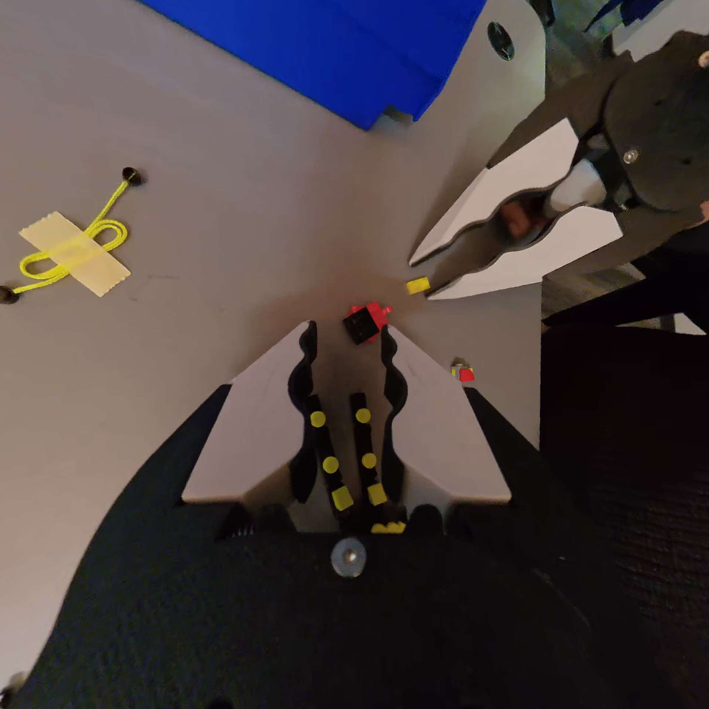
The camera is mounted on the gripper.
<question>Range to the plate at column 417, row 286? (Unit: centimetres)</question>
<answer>About 19.3 cm</answer>
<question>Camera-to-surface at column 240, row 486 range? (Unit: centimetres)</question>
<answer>About 6.5 cm</answer>
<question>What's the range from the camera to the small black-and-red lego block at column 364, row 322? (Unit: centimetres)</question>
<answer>About 16.4 cm</answer>
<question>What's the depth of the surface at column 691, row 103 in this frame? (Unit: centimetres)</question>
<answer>About 13.5 cm</answer>
